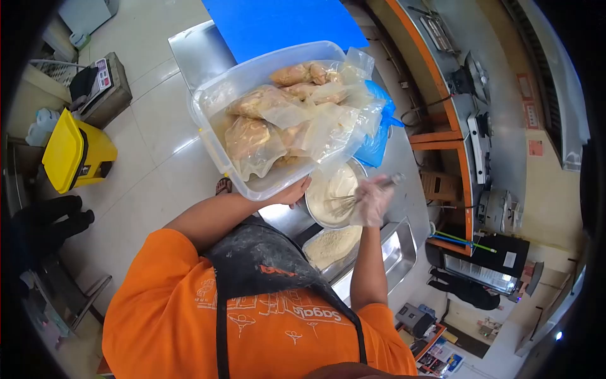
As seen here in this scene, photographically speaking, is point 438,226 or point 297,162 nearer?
point 297,162

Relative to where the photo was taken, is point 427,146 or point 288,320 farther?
point 427,146

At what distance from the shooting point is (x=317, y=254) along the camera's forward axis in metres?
0.688

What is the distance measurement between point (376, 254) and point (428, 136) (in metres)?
1.532

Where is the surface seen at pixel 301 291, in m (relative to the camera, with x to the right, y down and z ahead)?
(0.004, 0.163, 0.278)

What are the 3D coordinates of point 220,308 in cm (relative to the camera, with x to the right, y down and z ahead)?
(-8.6, 13.1, 17.0)

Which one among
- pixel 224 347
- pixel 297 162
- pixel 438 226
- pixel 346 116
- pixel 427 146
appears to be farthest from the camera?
pixel 438 226

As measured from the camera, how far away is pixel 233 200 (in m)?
0.394

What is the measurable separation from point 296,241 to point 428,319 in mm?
2779

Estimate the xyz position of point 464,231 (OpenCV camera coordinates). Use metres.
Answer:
(1.847, 0.482, 1.551)

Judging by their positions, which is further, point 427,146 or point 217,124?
point 427,146

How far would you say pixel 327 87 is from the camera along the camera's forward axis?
38.9cm

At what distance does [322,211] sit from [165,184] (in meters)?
1.263

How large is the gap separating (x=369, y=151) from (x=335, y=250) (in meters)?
0.384

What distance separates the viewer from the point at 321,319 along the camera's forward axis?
8.81 inches

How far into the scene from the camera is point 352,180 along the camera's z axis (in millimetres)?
642

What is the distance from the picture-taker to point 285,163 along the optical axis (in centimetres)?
50.8

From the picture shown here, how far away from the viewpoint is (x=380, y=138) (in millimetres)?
634

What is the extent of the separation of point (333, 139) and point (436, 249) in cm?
254.6

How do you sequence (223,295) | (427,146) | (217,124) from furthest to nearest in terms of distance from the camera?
(427,146)
(217,124)
(223,295)

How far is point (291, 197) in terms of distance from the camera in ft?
1.597

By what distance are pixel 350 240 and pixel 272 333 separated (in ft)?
1.932

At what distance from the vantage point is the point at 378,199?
0.414 m
